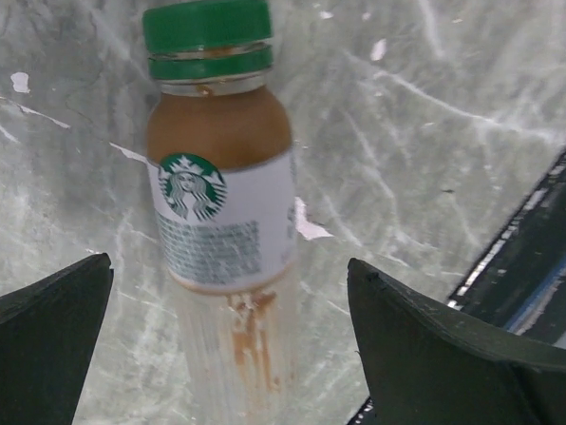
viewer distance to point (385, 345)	114 mm
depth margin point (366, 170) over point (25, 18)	73 mm
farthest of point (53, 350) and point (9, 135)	point (9, 135)
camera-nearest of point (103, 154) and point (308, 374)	point (103, 154)
